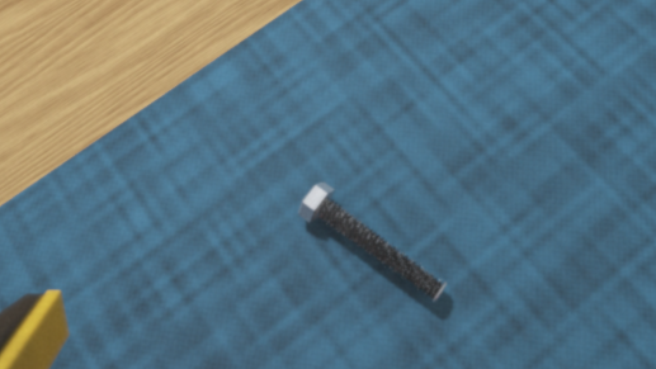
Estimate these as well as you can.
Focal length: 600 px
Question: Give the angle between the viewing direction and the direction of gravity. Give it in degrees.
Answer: 16

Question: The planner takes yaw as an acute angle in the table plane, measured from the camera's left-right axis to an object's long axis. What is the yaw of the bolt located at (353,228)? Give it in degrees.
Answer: 37

